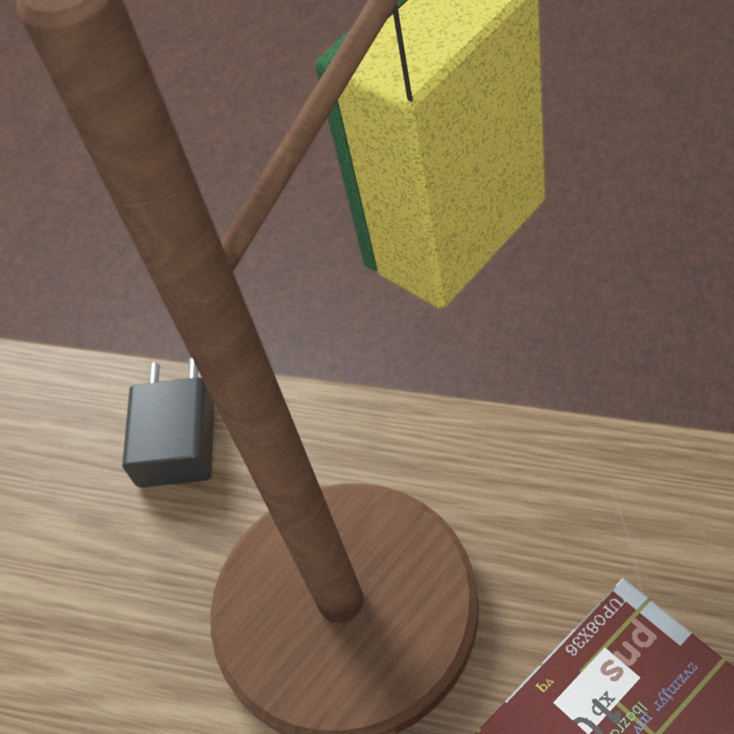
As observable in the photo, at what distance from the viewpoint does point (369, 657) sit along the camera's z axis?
1.415ft

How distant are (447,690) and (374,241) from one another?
6.84 inches

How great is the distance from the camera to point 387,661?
1.408ft

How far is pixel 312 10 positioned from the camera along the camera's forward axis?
1.73 m

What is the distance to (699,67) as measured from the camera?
1.53 metres

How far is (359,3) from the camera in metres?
1.72

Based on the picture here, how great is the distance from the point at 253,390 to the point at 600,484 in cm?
21.7

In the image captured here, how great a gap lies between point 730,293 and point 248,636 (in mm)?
1015

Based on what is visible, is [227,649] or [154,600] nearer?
[227,649]

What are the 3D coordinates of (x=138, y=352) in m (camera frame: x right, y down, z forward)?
(-0.288, -0.018, 1.408)

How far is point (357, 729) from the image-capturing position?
417mm

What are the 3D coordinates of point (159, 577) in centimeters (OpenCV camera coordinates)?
(-8.9, 9.0, 48.0)

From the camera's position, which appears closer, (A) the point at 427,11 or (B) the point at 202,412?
(A) the point at 427,11

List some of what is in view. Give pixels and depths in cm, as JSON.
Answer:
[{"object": "plug", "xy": [169, 431], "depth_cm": 49.4}]

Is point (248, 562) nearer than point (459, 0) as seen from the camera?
No

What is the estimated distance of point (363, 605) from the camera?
44.4 cm

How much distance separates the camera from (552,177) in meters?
1.46

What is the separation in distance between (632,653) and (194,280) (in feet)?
0.64
